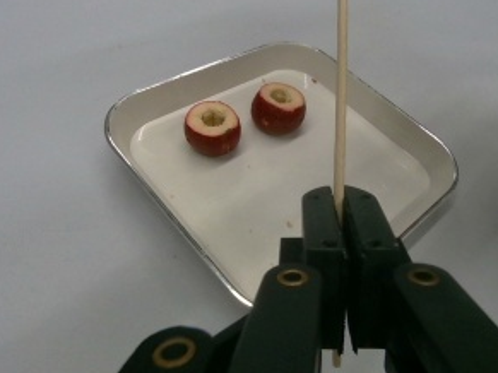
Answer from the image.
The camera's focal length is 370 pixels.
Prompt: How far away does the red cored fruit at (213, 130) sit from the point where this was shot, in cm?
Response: 18.9

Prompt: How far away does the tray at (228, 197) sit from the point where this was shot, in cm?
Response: 18.9

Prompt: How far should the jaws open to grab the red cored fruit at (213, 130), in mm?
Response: 28

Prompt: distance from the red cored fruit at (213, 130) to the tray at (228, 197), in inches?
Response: 1.4

